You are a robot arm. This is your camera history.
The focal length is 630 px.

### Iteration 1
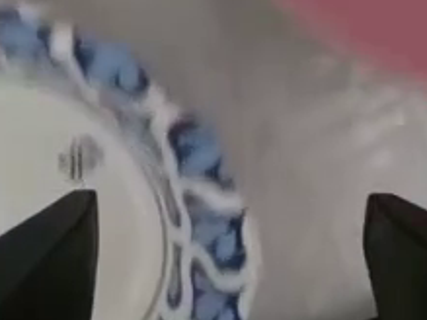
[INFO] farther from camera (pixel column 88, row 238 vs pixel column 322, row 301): pixel column 322, row 301
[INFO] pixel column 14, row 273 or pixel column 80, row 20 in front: pixel column 14, row 273
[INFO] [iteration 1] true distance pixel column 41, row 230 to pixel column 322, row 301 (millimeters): 179
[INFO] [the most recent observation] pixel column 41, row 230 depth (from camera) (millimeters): 87

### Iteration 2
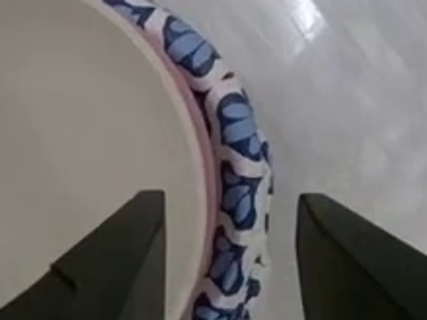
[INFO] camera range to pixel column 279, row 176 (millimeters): 311

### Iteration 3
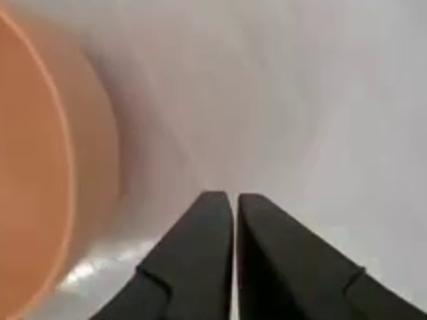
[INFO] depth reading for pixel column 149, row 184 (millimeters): 328
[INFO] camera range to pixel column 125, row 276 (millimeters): 342
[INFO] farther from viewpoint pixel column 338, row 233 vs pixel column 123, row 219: pixel column 123, row 219
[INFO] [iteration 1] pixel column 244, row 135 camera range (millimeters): 231
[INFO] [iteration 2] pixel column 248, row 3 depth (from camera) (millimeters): 313
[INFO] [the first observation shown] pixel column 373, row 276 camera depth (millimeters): 104
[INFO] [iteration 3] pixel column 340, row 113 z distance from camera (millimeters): 273
